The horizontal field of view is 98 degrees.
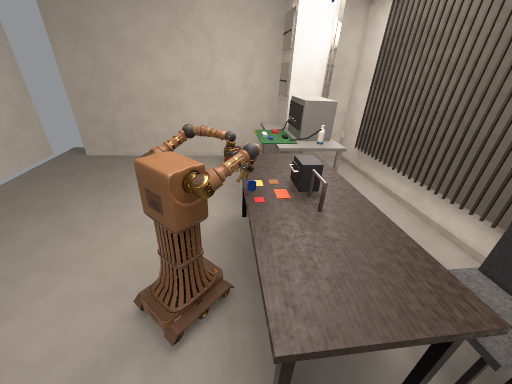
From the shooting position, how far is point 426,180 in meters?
2.71

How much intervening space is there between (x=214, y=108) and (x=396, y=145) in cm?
310.7

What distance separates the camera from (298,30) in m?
3.02

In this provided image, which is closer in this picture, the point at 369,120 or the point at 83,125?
the point at 369,120

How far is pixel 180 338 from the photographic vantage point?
56.78 inches

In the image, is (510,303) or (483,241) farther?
(483,241)

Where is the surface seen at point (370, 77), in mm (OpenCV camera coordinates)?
(1962, -1962, 3817)

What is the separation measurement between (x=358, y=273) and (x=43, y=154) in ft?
17.77

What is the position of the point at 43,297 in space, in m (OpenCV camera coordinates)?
(-1.603, 0.796, 1.680)

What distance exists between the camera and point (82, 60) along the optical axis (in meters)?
3.62

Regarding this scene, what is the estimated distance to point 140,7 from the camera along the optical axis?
11.189 feet

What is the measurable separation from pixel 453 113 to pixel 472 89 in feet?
0.80

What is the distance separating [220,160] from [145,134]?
1.51 m

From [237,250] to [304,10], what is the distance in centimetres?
316.0

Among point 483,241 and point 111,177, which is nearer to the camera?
point 483,241

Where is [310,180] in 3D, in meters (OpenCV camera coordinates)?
(0.388, -0.082, 1.587)

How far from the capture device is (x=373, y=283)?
0.97 metres

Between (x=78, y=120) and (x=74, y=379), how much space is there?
424.3 cm

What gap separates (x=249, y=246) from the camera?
2.27 m

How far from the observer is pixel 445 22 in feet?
7.69

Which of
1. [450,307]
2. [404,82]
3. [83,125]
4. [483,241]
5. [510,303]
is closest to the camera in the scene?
[450,307]

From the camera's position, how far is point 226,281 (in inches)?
69.77

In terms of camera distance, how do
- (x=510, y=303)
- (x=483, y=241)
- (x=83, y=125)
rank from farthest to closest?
(x=83, y=125) → (x=483, y=241) → (x=510, y=303)
